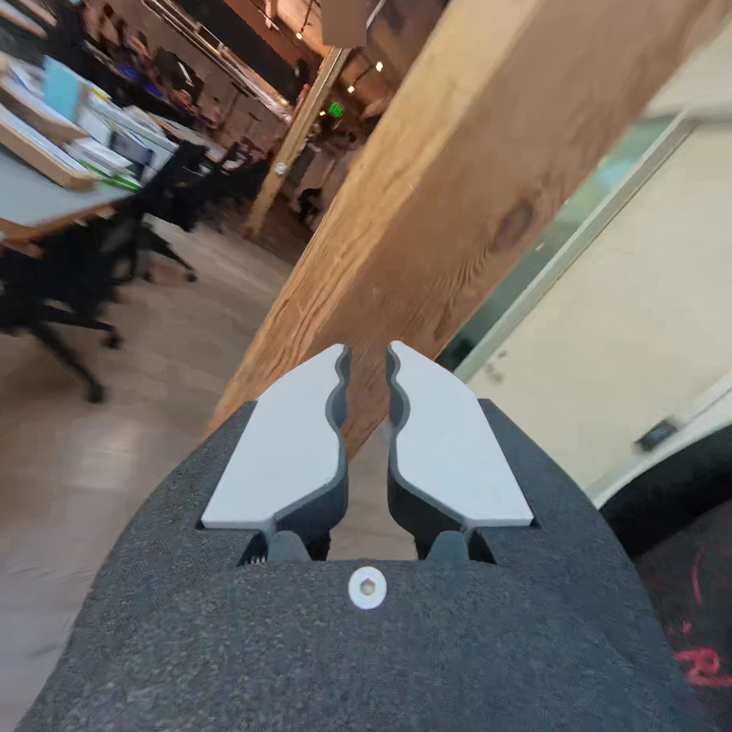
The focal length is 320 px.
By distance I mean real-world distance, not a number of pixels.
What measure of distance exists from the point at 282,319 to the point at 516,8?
0.34 metres

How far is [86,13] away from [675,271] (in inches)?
215.68

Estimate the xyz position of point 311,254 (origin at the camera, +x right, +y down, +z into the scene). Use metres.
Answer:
(-0.066, -0.136, 0.393)

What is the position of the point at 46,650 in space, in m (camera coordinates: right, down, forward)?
(-0.684, 0.609, 0.684)

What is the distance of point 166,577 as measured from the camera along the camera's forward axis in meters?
0.05

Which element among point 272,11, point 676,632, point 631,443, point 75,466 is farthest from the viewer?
point 272,11

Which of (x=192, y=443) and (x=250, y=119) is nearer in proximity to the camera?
(x=192, y=443)

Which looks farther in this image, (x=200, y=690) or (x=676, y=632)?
(x=676, y=632)

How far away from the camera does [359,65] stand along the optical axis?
15.686 feet

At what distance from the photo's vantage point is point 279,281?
393.2 centimetres

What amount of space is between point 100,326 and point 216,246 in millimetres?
2445

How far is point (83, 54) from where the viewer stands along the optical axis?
3203 mm

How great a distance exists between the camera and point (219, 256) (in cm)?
333.4

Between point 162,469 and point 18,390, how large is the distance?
0.52 meters

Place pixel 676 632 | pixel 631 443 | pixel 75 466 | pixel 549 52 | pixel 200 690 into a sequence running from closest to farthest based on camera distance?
pixel 200 690
pixel 676 632
pixel 549 52
pixel 75 466
pixel 631 443

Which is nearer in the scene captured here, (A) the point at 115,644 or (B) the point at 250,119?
(A) the point at 115,644

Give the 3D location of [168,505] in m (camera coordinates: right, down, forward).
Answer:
(-0.041, 0.029, 0.066)

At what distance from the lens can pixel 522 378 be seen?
1664 mm

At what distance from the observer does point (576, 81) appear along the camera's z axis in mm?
271

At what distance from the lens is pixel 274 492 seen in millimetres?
68

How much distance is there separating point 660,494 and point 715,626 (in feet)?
0.33

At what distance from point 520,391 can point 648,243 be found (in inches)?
34.00

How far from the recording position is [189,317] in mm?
2076
